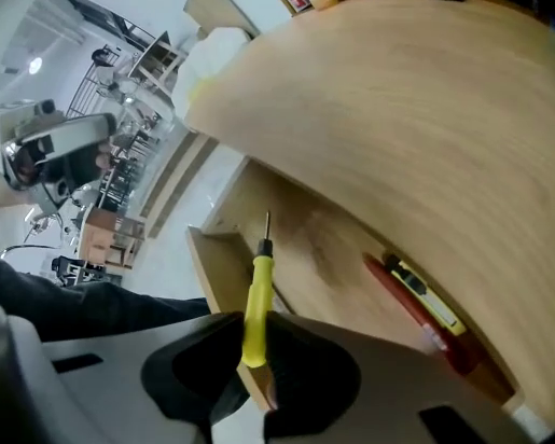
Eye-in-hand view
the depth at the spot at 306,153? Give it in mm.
Close to 102 mm.
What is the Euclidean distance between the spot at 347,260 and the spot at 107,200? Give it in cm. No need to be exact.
Around 341 cm.
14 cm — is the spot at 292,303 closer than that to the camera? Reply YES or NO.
NO
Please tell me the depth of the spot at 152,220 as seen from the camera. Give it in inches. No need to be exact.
54 in, roughly.
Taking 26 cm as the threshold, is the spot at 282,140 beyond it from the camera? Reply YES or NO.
NO
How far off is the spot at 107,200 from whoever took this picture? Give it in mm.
Looks like 1901 mm.
